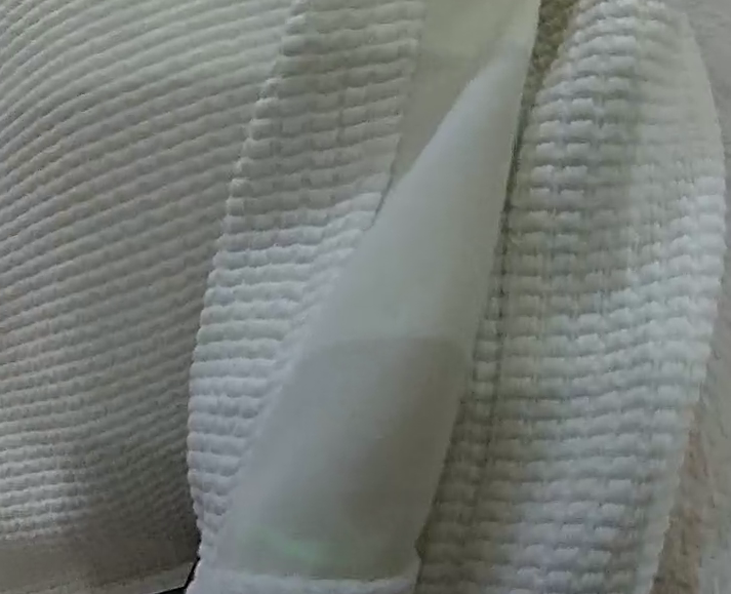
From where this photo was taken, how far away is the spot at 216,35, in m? It's roughly 0.079 m from the lens.
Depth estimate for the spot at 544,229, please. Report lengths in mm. It's about 73 mm away.
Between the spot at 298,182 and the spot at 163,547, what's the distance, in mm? Estimated: 65 mm.
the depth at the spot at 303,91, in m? Estimated at 0.072 m.
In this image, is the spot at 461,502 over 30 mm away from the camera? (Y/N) Y
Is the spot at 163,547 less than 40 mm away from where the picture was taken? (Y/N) N
